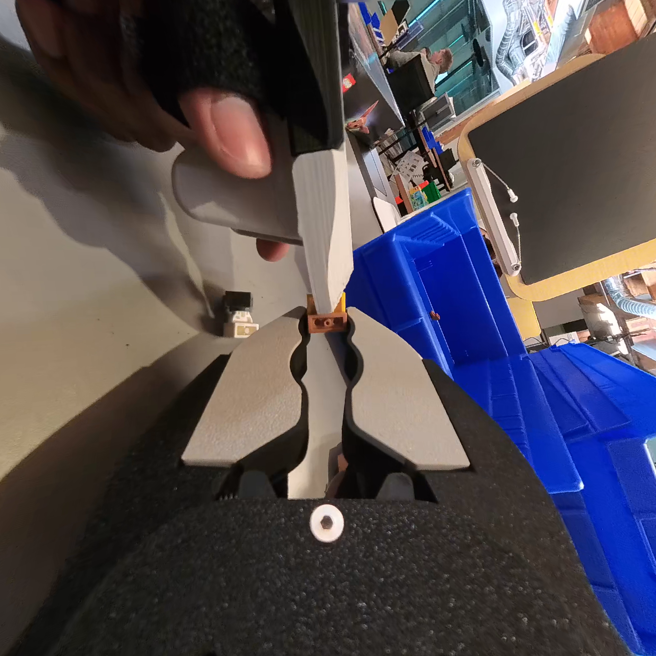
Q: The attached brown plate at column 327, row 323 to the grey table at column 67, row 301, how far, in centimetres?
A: around 9.5 centimetres
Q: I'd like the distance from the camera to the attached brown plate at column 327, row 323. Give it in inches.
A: around 4.6 inches
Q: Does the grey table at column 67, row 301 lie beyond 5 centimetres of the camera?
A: yes
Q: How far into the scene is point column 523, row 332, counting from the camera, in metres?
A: around 1.617 metres
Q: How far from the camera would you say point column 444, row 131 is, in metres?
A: around 4.770 metres
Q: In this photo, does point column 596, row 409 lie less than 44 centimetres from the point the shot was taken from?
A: yes
